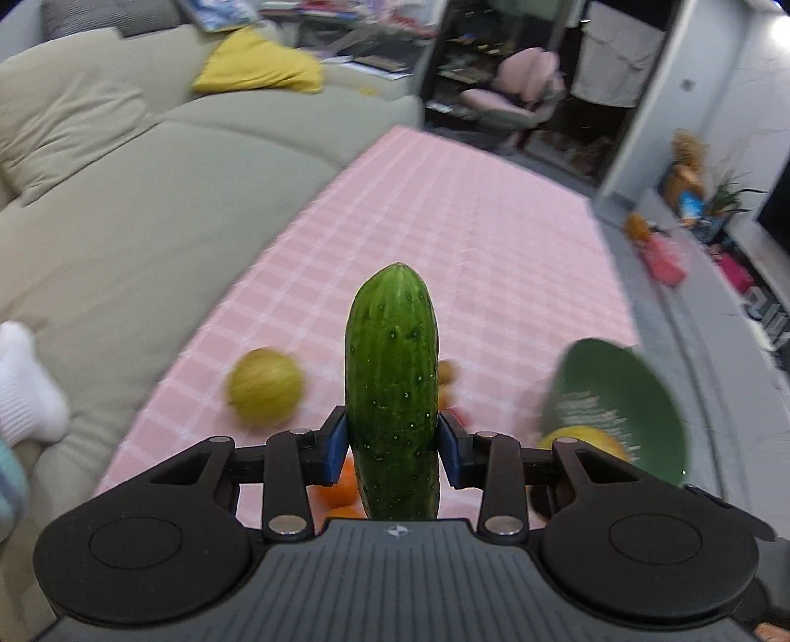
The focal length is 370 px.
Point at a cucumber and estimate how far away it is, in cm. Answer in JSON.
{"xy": [393, 376], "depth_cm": 11.6}
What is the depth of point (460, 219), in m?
0.644
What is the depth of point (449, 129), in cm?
241.2
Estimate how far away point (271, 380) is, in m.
0.272
